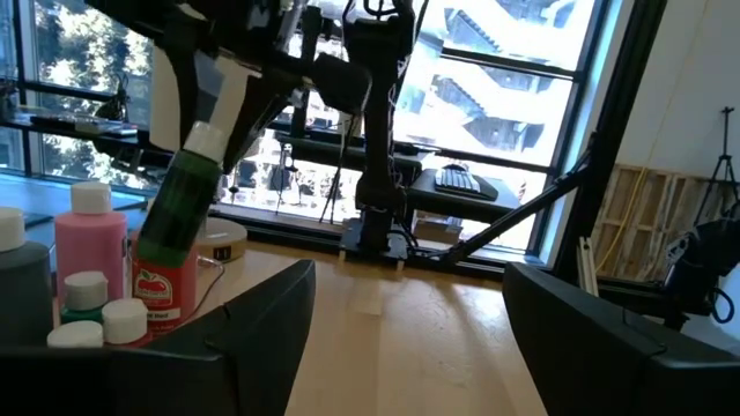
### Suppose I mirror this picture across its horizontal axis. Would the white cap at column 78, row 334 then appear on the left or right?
left

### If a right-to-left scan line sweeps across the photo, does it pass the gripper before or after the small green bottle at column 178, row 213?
before

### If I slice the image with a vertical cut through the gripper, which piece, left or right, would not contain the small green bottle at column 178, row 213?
right

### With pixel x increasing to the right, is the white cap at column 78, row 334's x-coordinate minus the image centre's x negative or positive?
negative

